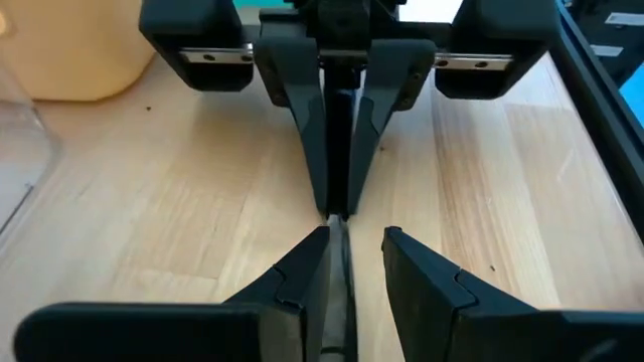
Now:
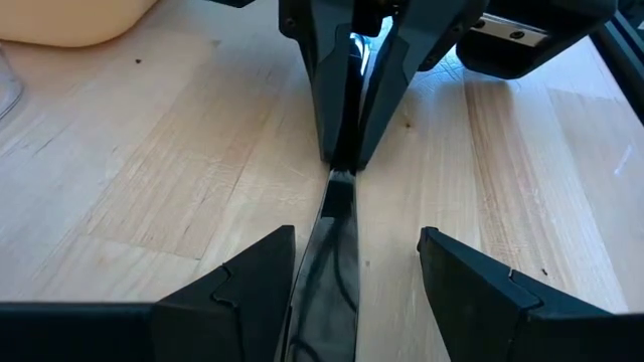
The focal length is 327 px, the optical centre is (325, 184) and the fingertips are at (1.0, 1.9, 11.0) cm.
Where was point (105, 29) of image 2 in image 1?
[117, 81]
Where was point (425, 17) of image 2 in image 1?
[383, 75]
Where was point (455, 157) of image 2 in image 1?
[422, 173]
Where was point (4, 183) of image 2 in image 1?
[57, 226]
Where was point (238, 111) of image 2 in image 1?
[237, 149]
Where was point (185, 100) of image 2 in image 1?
[191, 142]
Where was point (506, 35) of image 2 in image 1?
[472, 66]
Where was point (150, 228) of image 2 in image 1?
[175, 256]
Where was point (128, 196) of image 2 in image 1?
[154, 230]
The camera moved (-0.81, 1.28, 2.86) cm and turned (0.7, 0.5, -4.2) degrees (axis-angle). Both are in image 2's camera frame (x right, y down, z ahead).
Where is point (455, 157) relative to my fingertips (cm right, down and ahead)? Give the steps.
In image 1: (422, 173)
Lens distortion: small
With the camera's turn undone = (422, 173) rotated by (-0.7, -0.5, 4.2) degrees = (419, 184)
Parallax in x = 419 - 455 = -36 px
Pixels from centre = 419 - 325 = 94 px
Depth = (focal length * move right - pixels from centre * move ahead) / parallax = (327 * (-0.81) - 94 * 2.86) / (-36) = (-264.87 - 268.84) / (-36) = -533.71 / (-36) = 14.8 cm
Right of the camera = (x - centre x) * depth / focal length = (455 - 325) * 14.8 / 327 = 5.9 cm
Down from the camera = (y - centre y) * depth / focal length = (157 - 184) * 14.8 / 327 = -1.2 cm
From the fingertips = (right, down, depth) - fingertips = (5.9, -1.2, 14.8) - (1.0, 1.9, 11.0) = (4.9, -3.1, 3.8) cm
If I closed now, would that point be between the fingertips? no
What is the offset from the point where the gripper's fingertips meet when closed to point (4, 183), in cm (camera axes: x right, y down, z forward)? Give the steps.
In image 1: (57, 226)
Lens distortion: small
With the camera's turn undone = (57, 226) rotated by (-0.7, -0.5, 4.2) degrees = (49, 210)
Parallax in x = 49 - 4 = 45 px
Pixels from centre = 49 - 325 = -276 px
Depth = (focal length * move right - pixels from centre * move ahead) / parallax = (327 * (-0.81) - (-276) * 2.86) / 45 = (-264.87 - (-789.36)) / 45 = 524.49 / 45 = 11.7 cm
Right of the camera = (x - centre x) * depth / focal length = (4 - 325) * 11.7 / 327 = -11.5 cm
Down from the camera = (y - centre y) * depth / focal length = (183 - 184) * 11.7 / 327 = 0.0 cm
From the fingertips = (right, down, depth) - fingertips = (-11.5, 0.0, 11.7) - (1.0, 1.9, 11.0) = (-12.5, -1.9, 0.7) cm
If I closed now, would that point be between the fingertips? no
